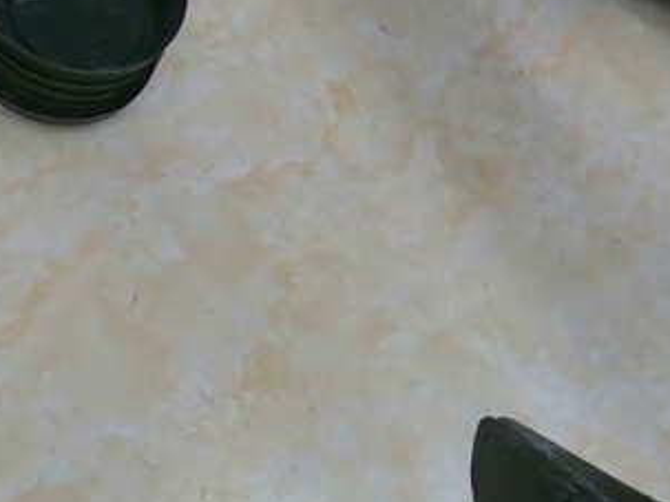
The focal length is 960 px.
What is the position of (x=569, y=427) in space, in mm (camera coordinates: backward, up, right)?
(-462, -83, 108)

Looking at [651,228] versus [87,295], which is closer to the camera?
[87,295]

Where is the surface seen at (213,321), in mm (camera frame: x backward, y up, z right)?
(-414, -31, -54)

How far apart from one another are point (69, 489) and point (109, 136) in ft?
0.546

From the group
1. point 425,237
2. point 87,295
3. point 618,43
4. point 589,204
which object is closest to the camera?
point 87,295

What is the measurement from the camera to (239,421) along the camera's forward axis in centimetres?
39.7

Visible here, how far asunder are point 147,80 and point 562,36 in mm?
273

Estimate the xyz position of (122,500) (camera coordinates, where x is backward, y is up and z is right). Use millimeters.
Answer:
(-362, -98, -83)

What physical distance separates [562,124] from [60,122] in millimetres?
279

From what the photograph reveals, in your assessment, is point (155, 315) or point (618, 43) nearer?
point (155, 315)

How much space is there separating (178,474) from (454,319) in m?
0.159

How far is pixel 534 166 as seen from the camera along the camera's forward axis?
1.744 ft

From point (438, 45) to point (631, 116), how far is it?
0.122 m

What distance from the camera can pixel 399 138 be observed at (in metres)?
0.504

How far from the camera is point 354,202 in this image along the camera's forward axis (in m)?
0.474

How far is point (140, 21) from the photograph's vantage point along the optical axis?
41.4cm

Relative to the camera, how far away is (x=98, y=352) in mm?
386

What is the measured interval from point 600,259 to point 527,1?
0.555ft

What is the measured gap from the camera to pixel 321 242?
455 mm

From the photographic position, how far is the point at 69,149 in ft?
1.391

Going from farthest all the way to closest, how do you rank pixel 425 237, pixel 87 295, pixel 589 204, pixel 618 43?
pixel 618 43 → pixel 589 204 → pixel 425 237 → pixel 87 295

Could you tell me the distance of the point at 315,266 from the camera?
448mm

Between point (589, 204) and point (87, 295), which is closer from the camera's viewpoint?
point (87, 295)
